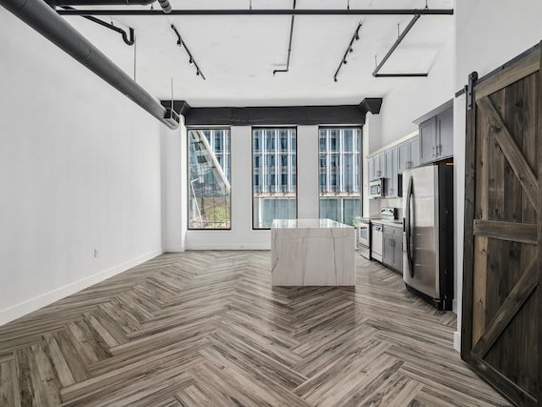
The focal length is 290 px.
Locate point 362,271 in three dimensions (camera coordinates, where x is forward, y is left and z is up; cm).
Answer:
(525, -165, -122)

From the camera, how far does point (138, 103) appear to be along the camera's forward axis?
4.95 meters

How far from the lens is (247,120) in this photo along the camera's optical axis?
25.0ft

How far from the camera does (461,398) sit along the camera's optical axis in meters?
1.83

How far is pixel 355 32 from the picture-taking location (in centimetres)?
415

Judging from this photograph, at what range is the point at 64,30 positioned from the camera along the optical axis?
3010mm

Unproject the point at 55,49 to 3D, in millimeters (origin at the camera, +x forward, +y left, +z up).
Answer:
(3831, 2794, 2003)

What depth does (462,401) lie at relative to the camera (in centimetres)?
181

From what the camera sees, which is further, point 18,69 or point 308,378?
point 18,69

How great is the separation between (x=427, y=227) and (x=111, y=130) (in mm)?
5200

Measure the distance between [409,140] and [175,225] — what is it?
5631 millimetres

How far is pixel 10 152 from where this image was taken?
317cm

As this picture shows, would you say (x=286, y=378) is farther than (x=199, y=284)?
No

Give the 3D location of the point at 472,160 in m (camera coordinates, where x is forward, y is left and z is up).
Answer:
(2.21, -1.54, 0.33)

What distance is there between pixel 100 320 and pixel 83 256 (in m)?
1.59

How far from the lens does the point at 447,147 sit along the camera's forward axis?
4049mm

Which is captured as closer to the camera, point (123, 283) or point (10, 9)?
point (10, 9)

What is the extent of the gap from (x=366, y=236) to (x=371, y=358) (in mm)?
4368

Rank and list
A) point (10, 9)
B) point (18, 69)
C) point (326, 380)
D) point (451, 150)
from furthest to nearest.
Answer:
1. point (451, 150)
2. point (18, 69)
3. point (10, 9)
4. point (326, 380)

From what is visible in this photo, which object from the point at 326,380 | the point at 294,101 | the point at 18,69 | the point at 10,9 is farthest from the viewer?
the point at 294,101

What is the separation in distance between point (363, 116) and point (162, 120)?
4.85 meters

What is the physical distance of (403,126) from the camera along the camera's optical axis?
19.8ft

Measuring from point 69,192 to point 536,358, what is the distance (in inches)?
198
